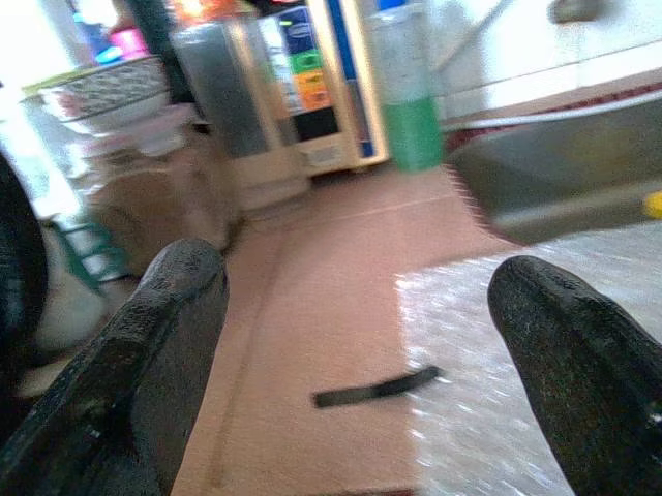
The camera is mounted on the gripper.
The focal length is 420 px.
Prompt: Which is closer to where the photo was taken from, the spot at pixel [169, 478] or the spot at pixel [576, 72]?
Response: spot at pixel [169, 478]

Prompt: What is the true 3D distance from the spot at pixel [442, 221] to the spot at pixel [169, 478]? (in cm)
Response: 34.9

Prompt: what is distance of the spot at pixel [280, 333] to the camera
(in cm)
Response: 30.7

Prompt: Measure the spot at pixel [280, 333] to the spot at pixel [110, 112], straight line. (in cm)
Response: 23.7

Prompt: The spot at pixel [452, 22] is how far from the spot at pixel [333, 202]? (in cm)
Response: 33.2

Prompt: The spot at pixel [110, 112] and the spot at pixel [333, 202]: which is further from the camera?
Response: spot at pixel [333, 202]

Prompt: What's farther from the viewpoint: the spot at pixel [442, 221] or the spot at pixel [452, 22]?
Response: spot at pixel [452, 22]

